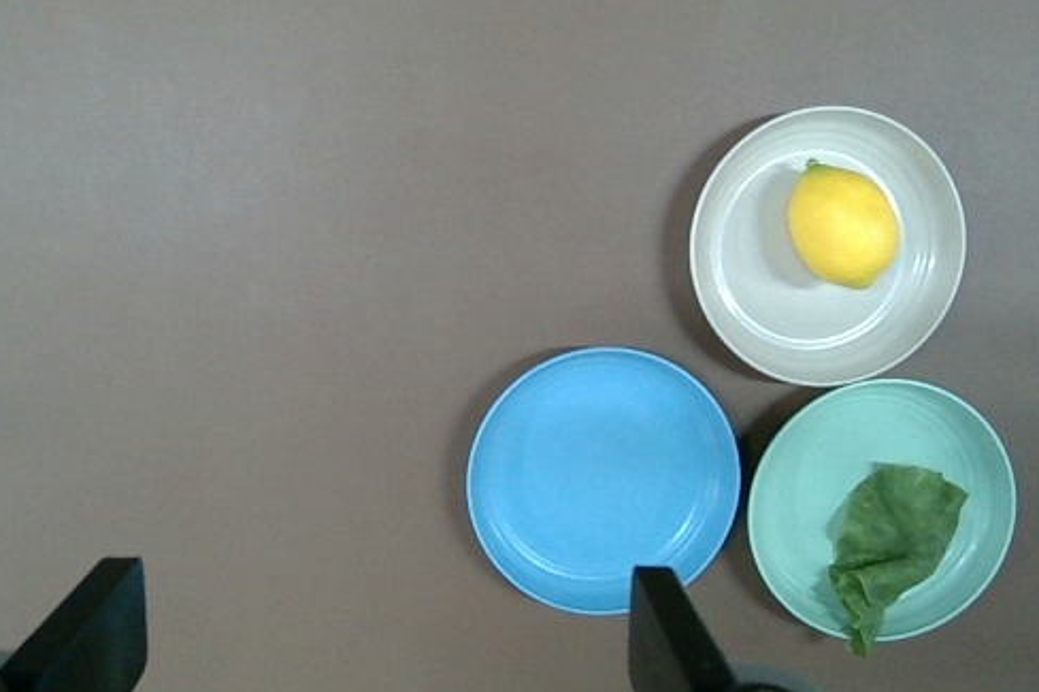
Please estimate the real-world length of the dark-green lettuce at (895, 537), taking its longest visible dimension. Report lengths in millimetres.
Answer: Approximately 119 mm.
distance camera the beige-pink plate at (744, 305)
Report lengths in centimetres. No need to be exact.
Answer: Approximately 60 cm.
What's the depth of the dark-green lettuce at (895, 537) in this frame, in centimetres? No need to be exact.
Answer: Approximately 61 cm.
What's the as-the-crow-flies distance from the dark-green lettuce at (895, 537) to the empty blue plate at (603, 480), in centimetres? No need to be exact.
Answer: Approximately 22 cm.
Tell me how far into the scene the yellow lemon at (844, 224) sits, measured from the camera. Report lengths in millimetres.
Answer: Approximately 547 mm.
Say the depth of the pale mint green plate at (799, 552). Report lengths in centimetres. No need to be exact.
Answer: Approximately 62 cm.
